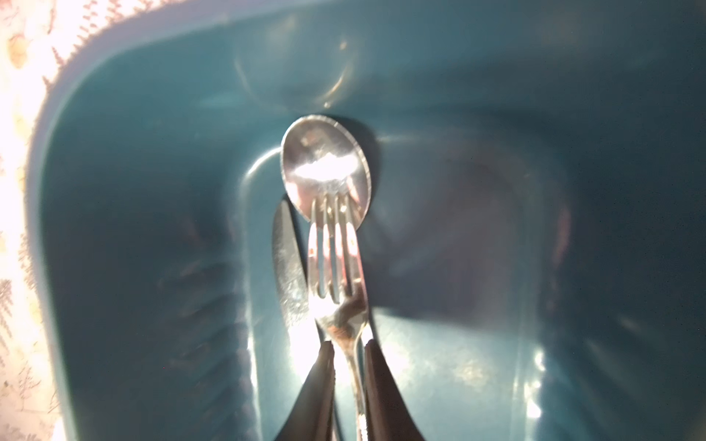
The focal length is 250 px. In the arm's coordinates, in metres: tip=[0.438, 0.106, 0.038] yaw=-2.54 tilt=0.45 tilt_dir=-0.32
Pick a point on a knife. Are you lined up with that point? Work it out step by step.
Knife: pixel (288, 275)
Where the gripper would land: (355, 335)
Gap right in the picture ~ -0.034 m
Gap up in the picture ~ 0.021 m
Picture right, in the arm's axes = (cos(yaw), sin(yaw)) = (cos(-2.54), sin(-2.54)) = (-0.824, -0.566)
Picture up, in the arm's axes = (-sin(yaw), cos(yaw)) = (0.566, -0.824)
Move = gap right * picture right + gap up * picture up = -0.034 * (-0.824, -0.566) + 0.021 * (0.566, -0.824) = (0.040, 0.002) m
Goal = tip + move = (0.438, 0.106) + (0.040, 0.002) = (0.478, 0.108) m
Distance to move = sqrt(0.040**2 + 0.002**2) = 0.040 m
Lined up (within 0.02 m)? 0.040 >= 0.02, so no
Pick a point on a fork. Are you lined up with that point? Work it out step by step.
Fork: pixel (335, 275)
Where the gripper would land: (355, 335)
Gap right in the picture ~ -0.009 m
Gap up in the picture ~ 0.023 m
Picture right, in the arm's axes = (cos(yaw), sin(yaw)) = (cos(-2.54), sin(-2.54)) = (-0.824, -0.566)
Picture up, in the arm's axes = (-sin(yaw), cos(yaw)) = (0.566, -0.824)
Move = gap right * picture right + gap up * picture up = -0.009 * (-0.824, -0.566) + 0.023 * (0.566, -0.824) = (0.020, -0.014) m
Goal = tip + move = (0.438, 0.106) + (0.020, -0.014) = (0.458, 0.092) m
Distance to move = sqrt(0.020**2 + (-0.014)**2) = 0.024 m
Lined up (within 0.02 m)? 0.024 >= 0.02, so no
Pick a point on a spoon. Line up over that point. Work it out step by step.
Spoon: pixel (324, 168)
Where the gripper would land: (355, 335)
Gap right in the picture ~ -0.012 m
Gap up in the picture ~ 0.068 m
Picture right, in the arm's axes = (cos(yaw), sin(yaw)) = (cos(-2.54), sin(-2.54)) = (-0.824, -0.566)
Picture up, in the arm's axes = (-sin(yaw), cos(yaw)) = (0.566, -0.824)
Move = gap right * picture right + gap up * picture up = -0.012 * (-0.824, -0.566) + 0.068 * (0.566, -0.824) = (0.048, -0.049) m
Goal = tip + move = (0.438, 0.106) + (0.048, -0.049) = (0.486, 0.057) m
Distance to move = sqrt(0.048**2 + (-0.049)**2) = 0.069 m
Lined up before moving (within 0.02 m)? 0.069 >= 0.02, so no
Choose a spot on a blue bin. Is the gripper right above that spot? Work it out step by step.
Blue bin: pixel (114, 199)
Where the gripper would land: (355, 335)
Gap right in the picture ~ -0.062 m
Gap up in the picture ~ 0.057 m
Picture right, in the arm's axes = (cos(yaw), sin(yaw)) = (cos(-2.54), sin(-2.54)) = (-0.824, -0.566)
Picture up, in the arm's axes = (-sin(yaw), cos(yaw)) = (0.566, -0.824)
Move = gap right * picture right + gap up * picture up = -0.062 * (-0.824, -0.566) + 0.057 * (0.566, -0.824) = (0.083, -0.012) m
Goal = tip + move = (0.438, 0.106) + (0.083, -0.012) = (0.521, 0.094) m
Distance to move = sqrt(0.083**2 + (-0.012)**2) = 0.084 m
Lined up (within 0.02 m)? 0.084 >= 0.02, so no
